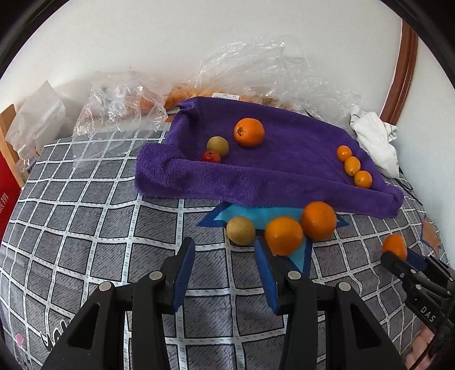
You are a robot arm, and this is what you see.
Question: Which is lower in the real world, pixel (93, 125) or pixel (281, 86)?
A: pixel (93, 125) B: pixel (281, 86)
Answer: A

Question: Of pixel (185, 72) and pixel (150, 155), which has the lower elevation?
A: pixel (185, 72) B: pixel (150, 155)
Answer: B

